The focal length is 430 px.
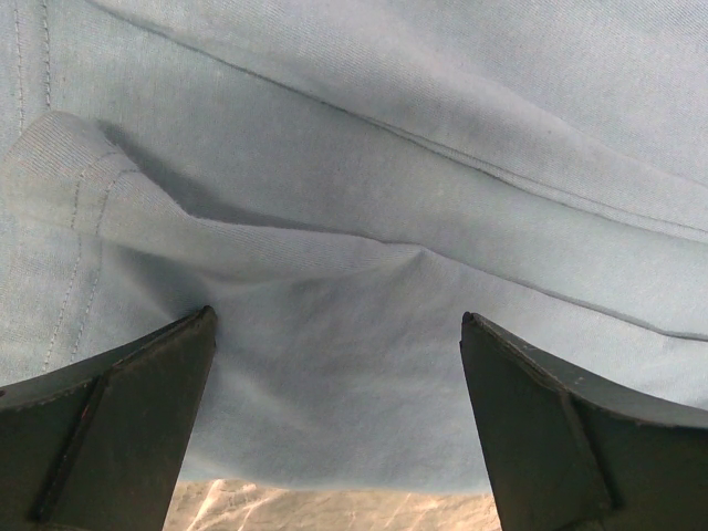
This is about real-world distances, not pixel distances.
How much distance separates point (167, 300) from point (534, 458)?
0.116 metres

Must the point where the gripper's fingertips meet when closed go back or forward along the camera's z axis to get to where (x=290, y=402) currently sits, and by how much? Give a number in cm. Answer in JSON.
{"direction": "forward", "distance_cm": 2.3}

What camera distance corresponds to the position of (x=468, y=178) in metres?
0.163

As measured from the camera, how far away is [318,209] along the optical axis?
5.95 inches

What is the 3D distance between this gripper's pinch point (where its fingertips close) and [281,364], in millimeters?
33

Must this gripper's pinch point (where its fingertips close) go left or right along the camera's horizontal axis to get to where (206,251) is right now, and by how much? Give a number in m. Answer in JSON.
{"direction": "left", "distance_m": 0.038}

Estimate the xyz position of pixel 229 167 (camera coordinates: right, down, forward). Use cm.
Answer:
(-4.0, -3.2, 13.9)

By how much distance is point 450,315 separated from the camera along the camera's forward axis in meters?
0.180

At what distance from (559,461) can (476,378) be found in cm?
5.2

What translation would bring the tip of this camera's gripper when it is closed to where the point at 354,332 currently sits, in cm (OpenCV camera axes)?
(0.7, 0.7, 2.1)

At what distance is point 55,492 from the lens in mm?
72

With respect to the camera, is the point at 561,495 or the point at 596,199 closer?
the point at 561,495

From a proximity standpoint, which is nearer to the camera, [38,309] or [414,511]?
[38,309]

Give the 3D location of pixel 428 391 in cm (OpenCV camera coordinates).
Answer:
(3.3, 5.4, 18.9)

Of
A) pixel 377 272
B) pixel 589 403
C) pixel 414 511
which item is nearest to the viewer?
pixel 589 403

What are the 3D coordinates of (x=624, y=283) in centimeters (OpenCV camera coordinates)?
(12.8, 0.7, 20.1)

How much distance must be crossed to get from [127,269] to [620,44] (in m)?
0.194

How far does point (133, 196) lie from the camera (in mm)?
113

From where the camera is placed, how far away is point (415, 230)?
164mm

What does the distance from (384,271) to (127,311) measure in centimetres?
9.0

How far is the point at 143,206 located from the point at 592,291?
18.7 cm

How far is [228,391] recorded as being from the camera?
16.4 centimetres

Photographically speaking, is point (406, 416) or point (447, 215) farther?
point (406, 416)

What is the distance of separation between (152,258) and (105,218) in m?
0.024

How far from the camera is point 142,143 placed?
13.0 centimetres

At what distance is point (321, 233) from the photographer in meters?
0.150

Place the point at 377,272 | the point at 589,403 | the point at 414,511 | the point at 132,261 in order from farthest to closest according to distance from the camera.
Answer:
the point at 414,511
the point at 377,272
the point at 132,261
the point at 589,403
